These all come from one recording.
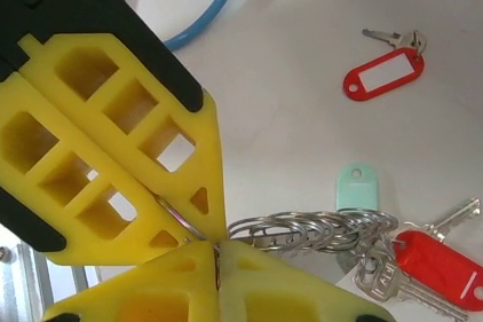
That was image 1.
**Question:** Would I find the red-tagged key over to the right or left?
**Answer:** right

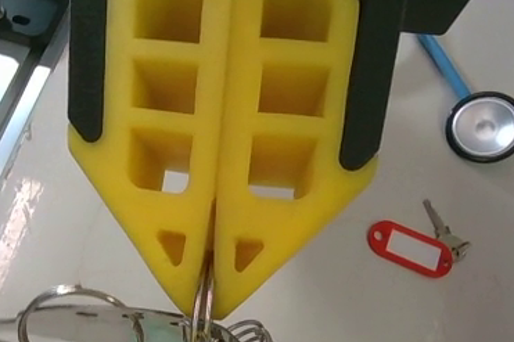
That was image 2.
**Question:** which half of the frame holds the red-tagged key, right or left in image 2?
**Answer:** right

